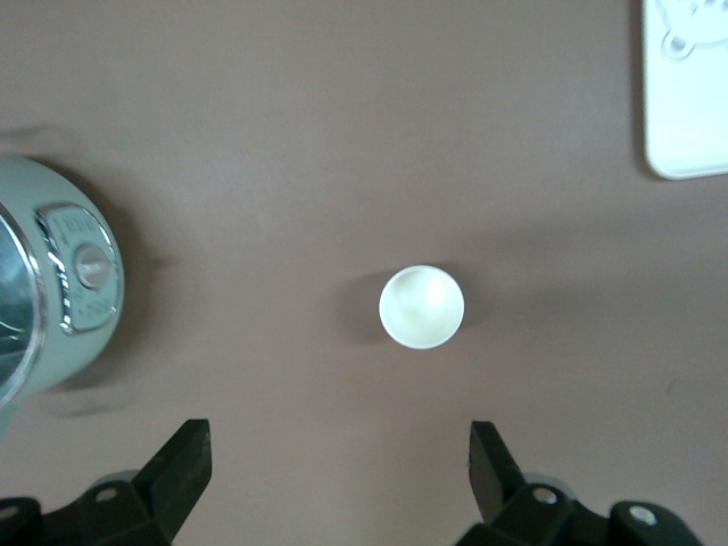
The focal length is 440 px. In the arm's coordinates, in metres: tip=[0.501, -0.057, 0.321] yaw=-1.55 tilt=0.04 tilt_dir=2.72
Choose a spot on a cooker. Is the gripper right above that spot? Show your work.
Cooker: at (51, 298)
Spot straight below the gripper: (364, 296)
Gap right in the image ≈ -0.259 m
Gap up in the image ≈ 0.023 m
Image right, in the arm's axes = (cos(yaw), sin(yaw)) = (cos(-1.55), sin(-1.55)) = (0.021, -1.000)
Image up, in the arm's axes = (-sin(yaw), cos(yaw)) = (1.000, 0.021)
Move = gap right · image right + gap up · image up = -0.259 · (0.021, -1.000) + 0.023 · (1.000, 0.021) = (0.018, 0.259) m
New position = tip + move = (0.501, -0.057) + (0.018, 0.259) = (0.519, 0.202) m
Length of the move = √(0.018² + 0.259²) = 0.260 m
Lined up (within 0.02 m)? 0.260 ≥ 0.02, so no
